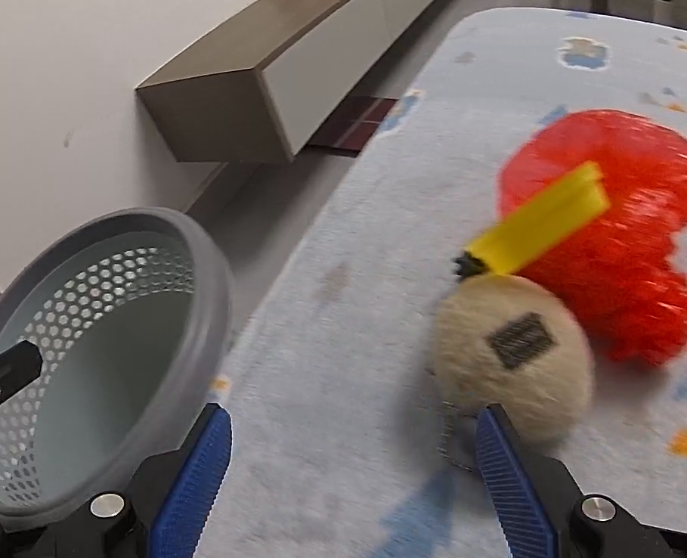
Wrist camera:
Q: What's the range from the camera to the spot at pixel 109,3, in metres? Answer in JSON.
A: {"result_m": 0.715}
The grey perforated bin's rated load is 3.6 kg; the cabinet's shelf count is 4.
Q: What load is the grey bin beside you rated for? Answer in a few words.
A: 3.6 kg
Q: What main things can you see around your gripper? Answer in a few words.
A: Grey bin, fuzzy beige ball, red netting, patterned cloth, cabinet
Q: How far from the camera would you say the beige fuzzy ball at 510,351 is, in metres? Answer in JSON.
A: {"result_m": 0.164}
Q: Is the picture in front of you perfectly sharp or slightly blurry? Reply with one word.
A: Blurry
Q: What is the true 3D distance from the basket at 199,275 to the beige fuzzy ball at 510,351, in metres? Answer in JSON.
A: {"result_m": 0.188}
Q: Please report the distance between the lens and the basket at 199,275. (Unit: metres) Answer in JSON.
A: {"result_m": 0.273}
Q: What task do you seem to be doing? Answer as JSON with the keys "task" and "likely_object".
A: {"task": "picking up an item from the covered table", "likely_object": "fuzzy beige ball with a yellow tag"}
